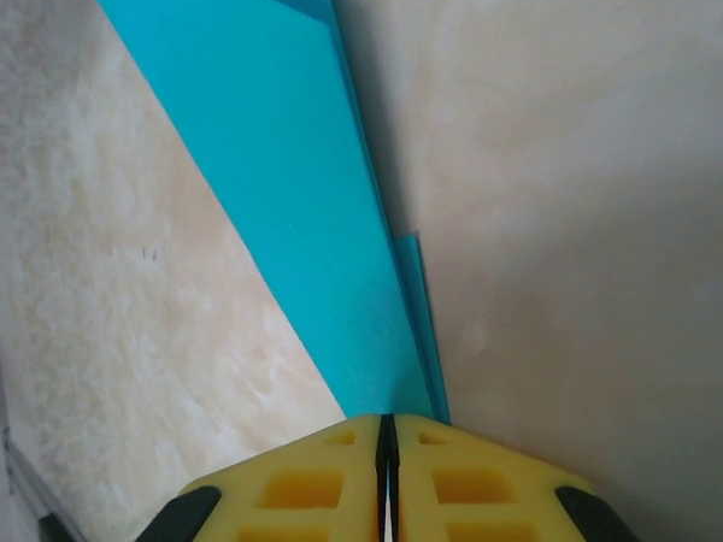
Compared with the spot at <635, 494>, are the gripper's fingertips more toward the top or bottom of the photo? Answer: top
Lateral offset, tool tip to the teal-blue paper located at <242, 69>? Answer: left: 1.2 inches
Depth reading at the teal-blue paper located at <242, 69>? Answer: approx. 3.8 inches
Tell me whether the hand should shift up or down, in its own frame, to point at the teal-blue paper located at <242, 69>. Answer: up
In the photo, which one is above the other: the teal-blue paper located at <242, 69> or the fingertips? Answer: the teal-blue paper located at <242, 69>
